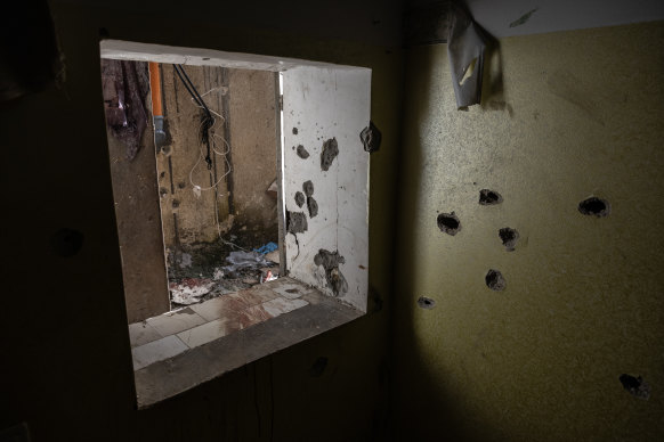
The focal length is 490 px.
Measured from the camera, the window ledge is 1.69 m away.
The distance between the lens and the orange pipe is 3.25 m.
